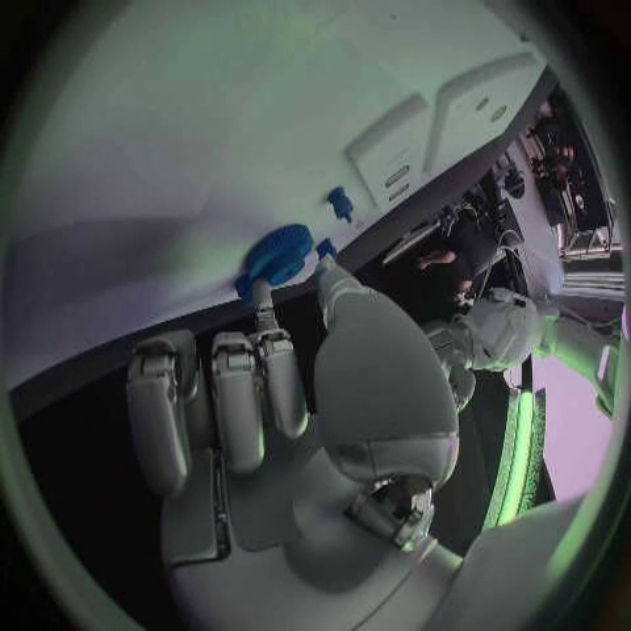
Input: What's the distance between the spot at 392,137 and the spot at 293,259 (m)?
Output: 0.094 m
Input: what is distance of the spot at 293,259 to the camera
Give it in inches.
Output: 5.2 in
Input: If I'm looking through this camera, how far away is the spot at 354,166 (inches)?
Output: 3.8 in
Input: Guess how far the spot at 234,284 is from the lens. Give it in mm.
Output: 158 mm
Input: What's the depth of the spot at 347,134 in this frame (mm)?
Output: 70 mm
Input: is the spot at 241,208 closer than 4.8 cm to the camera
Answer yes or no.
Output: no
